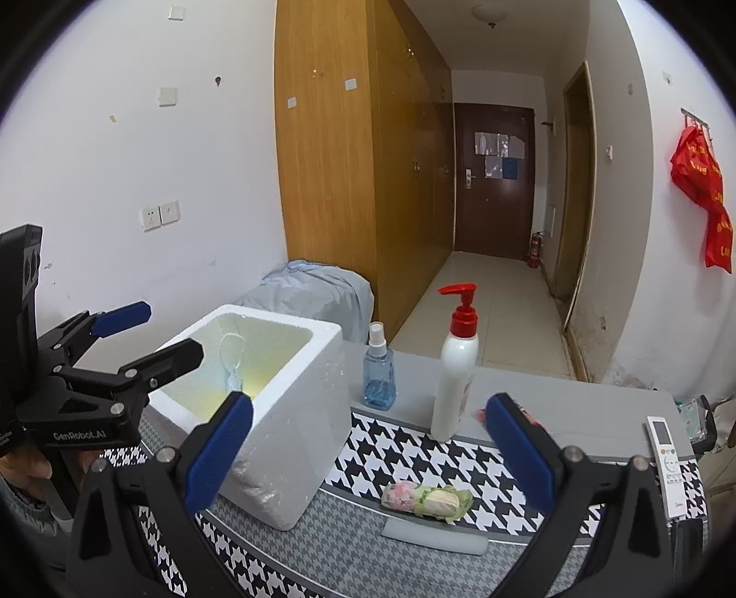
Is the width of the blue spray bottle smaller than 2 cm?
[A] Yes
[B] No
B
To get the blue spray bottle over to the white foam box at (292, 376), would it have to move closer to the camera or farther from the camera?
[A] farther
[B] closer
B
